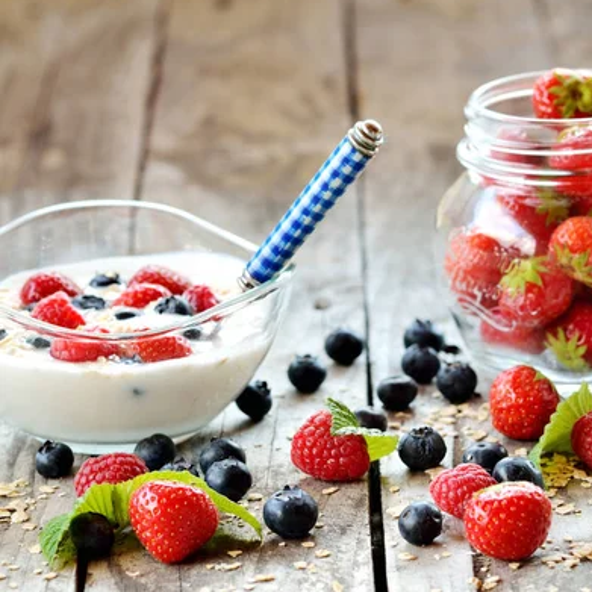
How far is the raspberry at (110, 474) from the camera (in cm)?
96.8
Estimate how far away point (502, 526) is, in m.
0.928
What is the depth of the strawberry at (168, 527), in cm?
93.4
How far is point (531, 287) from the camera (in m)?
1.026
